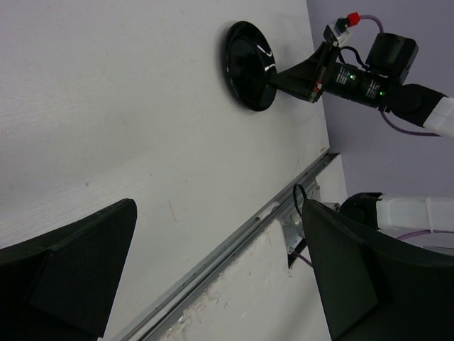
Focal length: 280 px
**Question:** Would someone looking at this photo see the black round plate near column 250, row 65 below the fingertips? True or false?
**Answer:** false

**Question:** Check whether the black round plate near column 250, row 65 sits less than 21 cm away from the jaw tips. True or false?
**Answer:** false

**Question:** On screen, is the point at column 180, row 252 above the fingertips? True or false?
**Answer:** false

